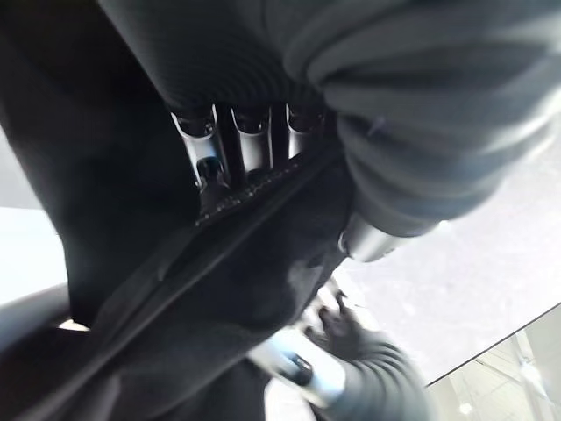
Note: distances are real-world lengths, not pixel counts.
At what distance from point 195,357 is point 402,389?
96mm

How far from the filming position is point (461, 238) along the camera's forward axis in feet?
2.54

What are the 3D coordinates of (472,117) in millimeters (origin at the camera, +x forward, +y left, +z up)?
(43, -29, 17)

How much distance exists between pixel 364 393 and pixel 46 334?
15.7 cm

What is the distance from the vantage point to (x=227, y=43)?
60 mm

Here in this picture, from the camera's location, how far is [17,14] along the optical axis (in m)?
0.09

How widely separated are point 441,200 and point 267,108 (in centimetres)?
5.7

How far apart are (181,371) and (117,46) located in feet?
0.39

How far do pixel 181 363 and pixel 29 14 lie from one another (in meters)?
0.12

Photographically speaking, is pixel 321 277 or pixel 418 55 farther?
pixel 321 277

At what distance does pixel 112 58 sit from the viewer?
4.10 inches

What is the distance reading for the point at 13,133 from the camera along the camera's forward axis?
0.10 metres

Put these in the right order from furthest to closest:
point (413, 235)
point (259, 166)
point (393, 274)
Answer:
point (393, 274)
point (259, 166)
point (413, 235)

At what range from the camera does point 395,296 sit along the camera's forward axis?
0.77 meters

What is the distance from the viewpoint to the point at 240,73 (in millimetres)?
70

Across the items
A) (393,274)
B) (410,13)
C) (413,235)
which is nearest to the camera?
(410,13)

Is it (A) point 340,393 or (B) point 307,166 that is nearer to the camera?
(B) point 307,166

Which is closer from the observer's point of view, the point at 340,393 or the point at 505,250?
the point at 340,393

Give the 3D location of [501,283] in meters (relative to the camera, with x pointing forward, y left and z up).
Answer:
(0.806, -0.629, -0.167)

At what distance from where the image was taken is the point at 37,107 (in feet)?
0.33

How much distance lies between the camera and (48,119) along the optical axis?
104 millimetres

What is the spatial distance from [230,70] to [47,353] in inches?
4.44

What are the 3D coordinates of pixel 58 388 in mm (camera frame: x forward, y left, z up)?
(83, 69, -49)
